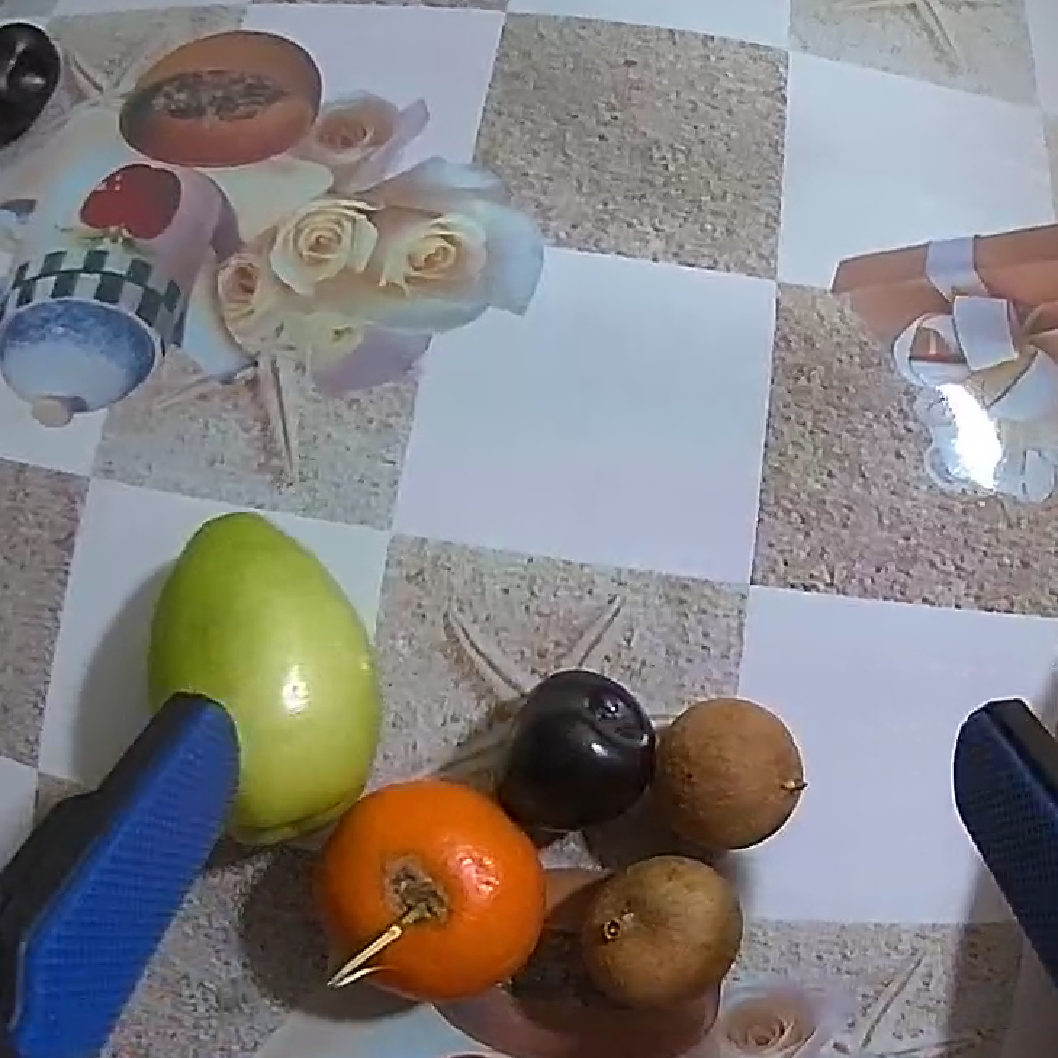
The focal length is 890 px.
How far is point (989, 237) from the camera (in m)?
0.182
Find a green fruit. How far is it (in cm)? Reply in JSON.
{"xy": [254, 629], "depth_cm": 12.5}
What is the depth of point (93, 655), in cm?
15.5
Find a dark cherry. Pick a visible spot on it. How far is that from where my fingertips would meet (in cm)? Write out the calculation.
Where the fingertips would meet: pixel (586, 675), depth ~ 13.1 cm
Dark cherry: pixel (576, 767), depth ~ 13.2 cm
Forward = object depth - fingertip depth = 13.2 - 13.1 = 0.1 cm
Right of the fingertips ~ -0.1 cm
Down from the fingertips ~ 1.5 cm
Straight-line distance = sqrt(forward**2 + right**2 + down**2) = sqrt(0.1**2 + (-0.1)**2 + 1.5**2) = 1.5 cm
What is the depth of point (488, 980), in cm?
11.9
